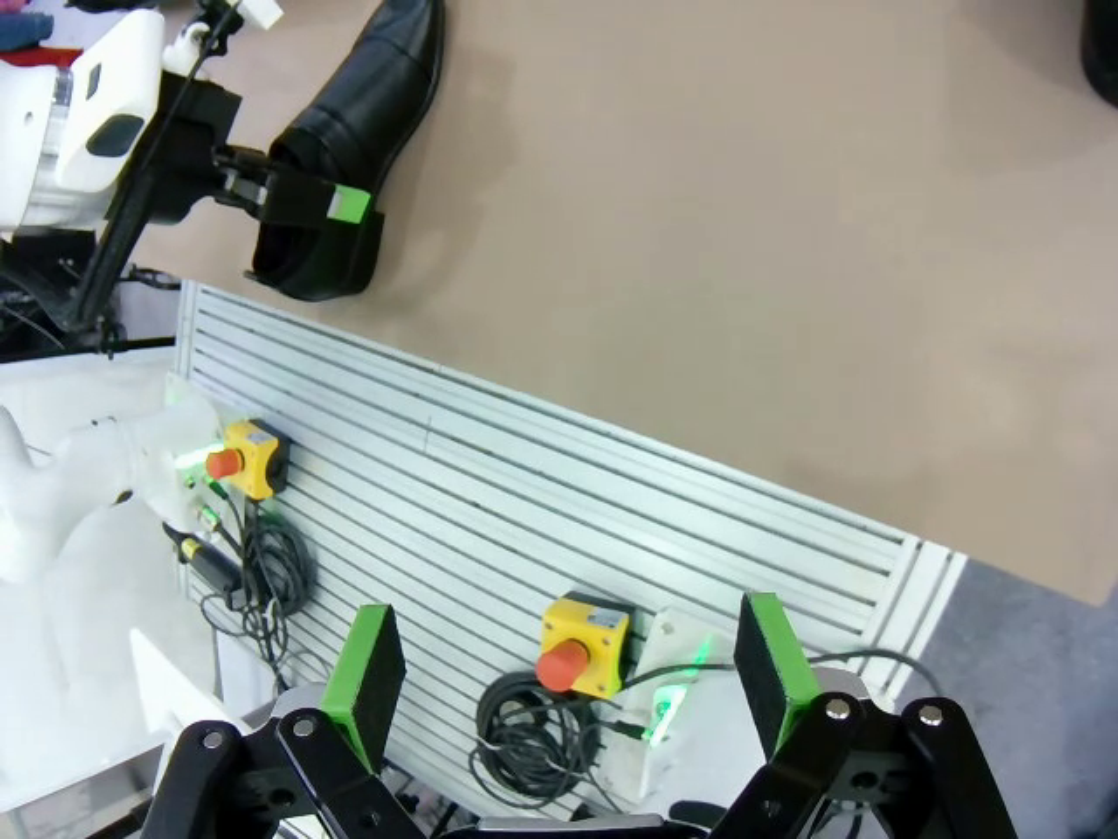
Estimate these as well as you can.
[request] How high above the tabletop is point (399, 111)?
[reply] Its height is 33 mm.
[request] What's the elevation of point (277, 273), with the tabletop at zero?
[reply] It's 87 mm up.
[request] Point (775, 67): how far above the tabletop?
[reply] Its height is 0 mm.
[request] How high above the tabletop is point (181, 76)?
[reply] Its height is 219 mm.
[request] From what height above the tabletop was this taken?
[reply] The camera is at 390 mm.
